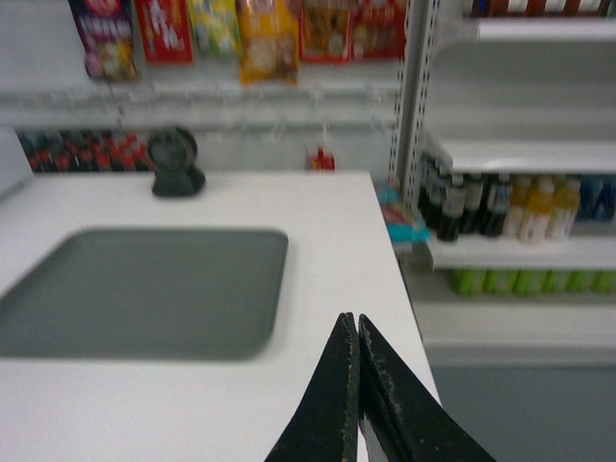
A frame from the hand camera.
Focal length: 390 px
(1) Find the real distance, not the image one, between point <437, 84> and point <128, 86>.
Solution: I get 942 mm.
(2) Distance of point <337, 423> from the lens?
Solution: 65 mm.
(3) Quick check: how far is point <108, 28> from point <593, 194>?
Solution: Close to 1529 mm.
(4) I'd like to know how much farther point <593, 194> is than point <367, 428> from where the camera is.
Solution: Roughly 1134 mm.
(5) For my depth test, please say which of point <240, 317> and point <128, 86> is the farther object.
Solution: Point <128, 86>, by depth.
